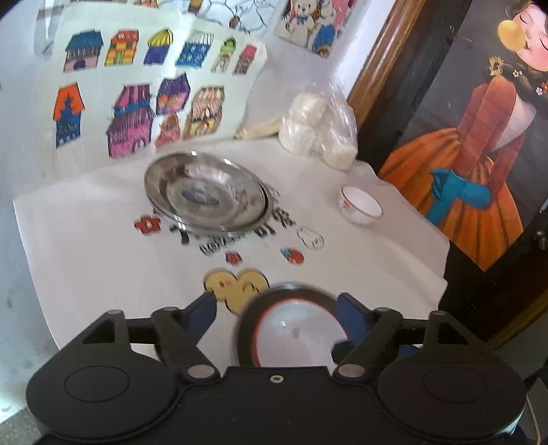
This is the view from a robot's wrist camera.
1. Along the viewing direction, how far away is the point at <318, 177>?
52.3 cm.
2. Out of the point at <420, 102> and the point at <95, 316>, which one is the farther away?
The point at <420, 102>.
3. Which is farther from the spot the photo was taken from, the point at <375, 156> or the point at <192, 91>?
The point at <375, 156>.
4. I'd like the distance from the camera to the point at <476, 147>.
64.2 cm.
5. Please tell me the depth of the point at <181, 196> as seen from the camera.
30.9 cm.
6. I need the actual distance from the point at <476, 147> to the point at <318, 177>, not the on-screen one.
64.0 cm.
